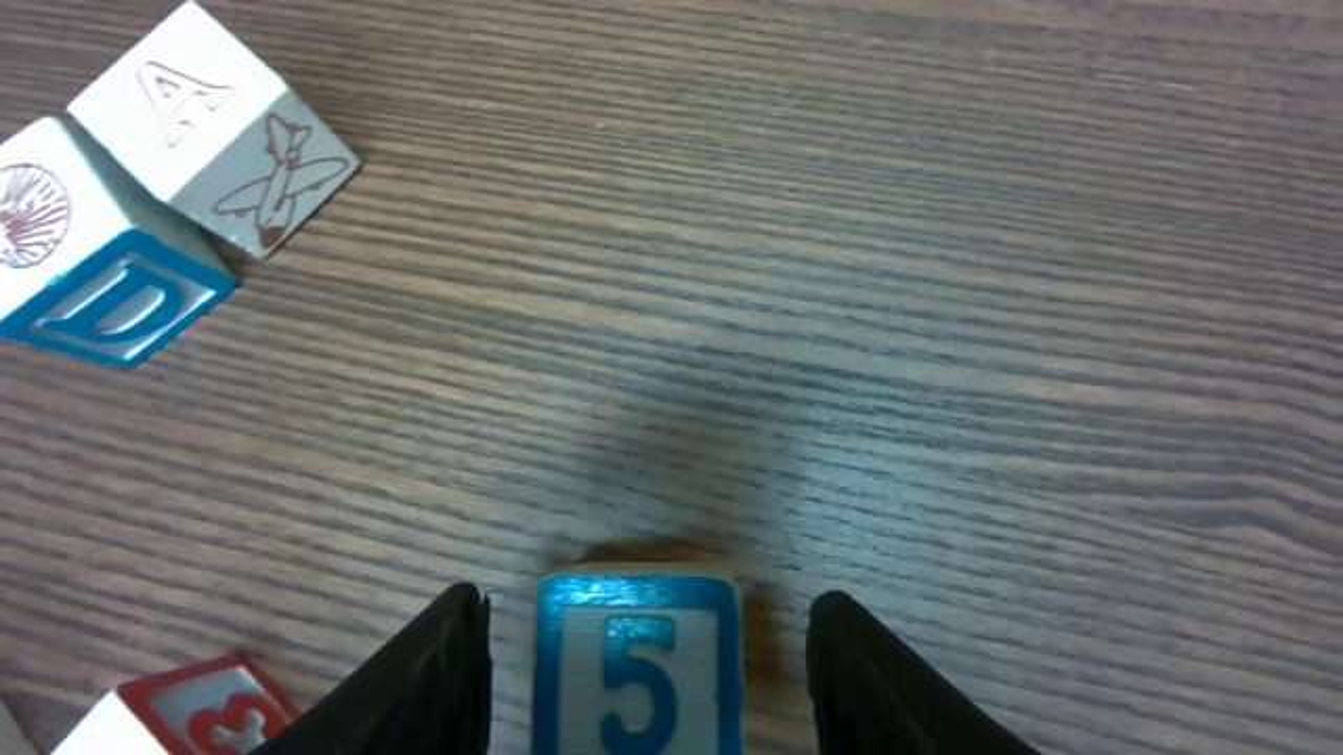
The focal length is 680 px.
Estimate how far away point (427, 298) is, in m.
0.144
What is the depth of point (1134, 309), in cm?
13.6
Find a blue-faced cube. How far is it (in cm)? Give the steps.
Position in the image: (636, 693)
Edges: (538, 659), (741, 659)
Apparent size = 741 − 538 = 203 px
Real size ≈ 2.9 cm
Depth = focal length × real size ÷ apparent size = 680 × 2.9 ÷ 203 = 9.7 cm
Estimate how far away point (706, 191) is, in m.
0.146
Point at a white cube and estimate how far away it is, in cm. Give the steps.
Position in the image: (198, 116)
Edges: (155, 194), (275, 74)
Apparent size = √((275 − 155)² + (194 − 74)²) = 170 px
Real size ≈ 3.0 cm
Depth = focal length × real size ÷ apparent size = 680 × 3.0 ÷ 170 = 12.0 cm
